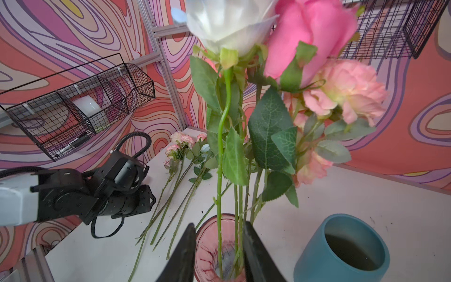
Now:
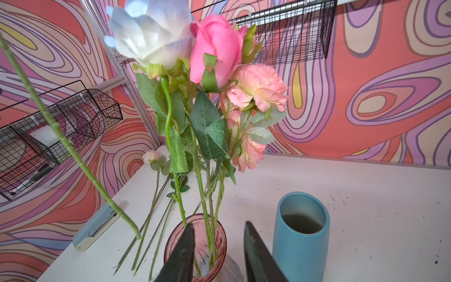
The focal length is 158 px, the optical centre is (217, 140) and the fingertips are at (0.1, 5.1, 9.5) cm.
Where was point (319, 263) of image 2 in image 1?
out of view
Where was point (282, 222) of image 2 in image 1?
[324, 241]
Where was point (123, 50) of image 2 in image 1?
[194, 28]
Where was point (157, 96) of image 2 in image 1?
[212, 86]
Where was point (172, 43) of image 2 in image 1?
[257, 23]
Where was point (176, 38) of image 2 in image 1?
[261, 17]
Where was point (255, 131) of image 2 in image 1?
[326, 145]
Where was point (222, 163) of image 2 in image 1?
[277, 176]
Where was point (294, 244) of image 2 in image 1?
[334, 272]
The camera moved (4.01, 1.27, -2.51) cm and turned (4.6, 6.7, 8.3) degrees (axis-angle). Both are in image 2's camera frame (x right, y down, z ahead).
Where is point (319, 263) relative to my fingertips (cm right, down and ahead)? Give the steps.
In image 1: out of view, so can't triangulate
Estimated depth: about 25.1 cm
Right of the camera: about 16.2 cm
Down from the camera: about 18.3 cm
From the fingertips = (right, down, depth) - fingertips = (16.2, 18.3, 25.1) - (0.1, 5.1, 9.5) = (16.1, 13.2, 15.6) cm
Between the fingers? no
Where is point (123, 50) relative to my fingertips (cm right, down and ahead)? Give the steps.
In image 1: (194, 28)
Lens distortion: small
With the camera's turn undone = (194, 28) rotated by (-4.6, -6.7, -8.3) degrees = (162, 49)
Disparity in x = 162 - 123 = 39 px
Pixels from centre = 162 - 217 = -55 px
Depth = (focal length * move right - pixels from centre * move ahead) / disparity = (158 * 4.01 - (-55) * (-2.51)) / 39 = (633.58 - 138.05) / 39 = 495.53 / 39 = 12.7 cm
Right of the camera: about -7.6 cm
Down from the camera: about -6.8 cm
From the fingertips = (right, down, depth) - fingertips = (-7.6, -6.8, 12.7) - (0.1, 5.1, 9.5) = (-7.7, -11.9, 3.2) cm
Between the fingers? no
